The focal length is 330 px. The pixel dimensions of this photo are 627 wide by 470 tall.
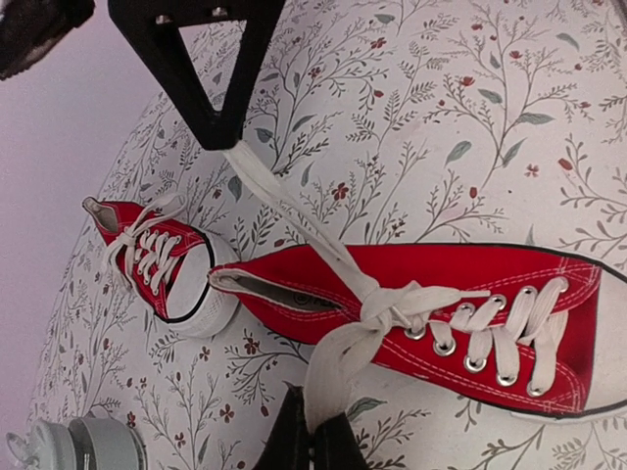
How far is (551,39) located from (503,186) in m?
0.167

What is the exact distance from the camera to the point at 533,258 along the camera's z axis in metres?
0.143

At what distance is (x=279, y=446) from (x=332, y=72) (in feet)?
1.092

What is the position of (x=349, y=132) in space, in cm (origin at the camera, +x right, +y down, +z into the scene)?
(3.3, -8.3, 27.4)

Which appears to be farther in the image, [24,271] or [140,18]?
[24,271]

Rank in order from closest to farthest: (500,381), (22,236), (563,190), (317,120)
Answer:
(500,381) < (563,190) < (317,120) < (22,236)

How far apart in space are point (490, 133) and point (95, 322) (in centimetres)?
47.2

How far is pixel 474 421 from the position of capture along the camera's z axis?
149mm

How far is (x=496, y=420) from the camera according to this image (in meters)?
0.143

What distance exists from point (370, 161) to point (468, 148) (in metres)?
0.076

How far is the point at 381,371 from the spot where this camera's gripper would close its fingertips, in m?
0.108

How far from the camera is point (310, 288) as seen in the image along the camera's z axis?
0.179 m

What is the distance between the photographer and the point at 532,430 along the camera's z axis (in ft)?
0.428

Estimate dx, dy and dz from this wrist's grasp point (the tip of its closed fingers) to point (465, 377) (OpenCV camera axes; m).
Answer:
(0.065, 0.010, 0.027)

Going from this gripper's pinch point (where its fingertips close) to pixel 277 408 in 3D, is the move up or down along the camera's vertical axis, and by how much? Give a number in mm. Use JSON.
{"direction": "down", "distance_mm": 71}

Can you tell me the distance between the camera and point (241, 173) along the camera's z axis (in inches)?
5.96

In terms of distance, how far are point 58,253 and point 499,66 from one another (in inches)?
25.72

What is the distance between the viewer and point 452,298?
0.144m

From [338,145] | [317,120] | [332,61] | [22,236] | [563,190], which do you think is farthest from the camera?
[22,236]

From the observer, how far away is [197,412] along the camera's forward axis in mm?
235

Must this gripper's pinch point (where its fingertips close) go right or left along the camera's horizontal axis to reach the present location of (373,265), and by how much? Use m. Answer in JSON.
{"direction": "right", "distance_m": 0.034}

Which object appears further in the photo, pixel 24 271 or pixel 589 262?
pixel 24 271

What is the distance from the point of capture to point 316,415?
0.079 m

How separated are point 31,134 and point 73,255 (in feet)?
0.701

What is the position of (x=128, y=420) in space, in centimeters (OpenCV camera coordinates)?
(-18.6, 19.4, 26.9)

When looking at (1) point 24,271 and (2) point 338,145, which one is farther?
(1) point 24,271

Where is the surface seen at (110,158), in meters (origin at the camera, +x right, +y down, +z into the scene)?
(-0.356, -0.128, 0.511)
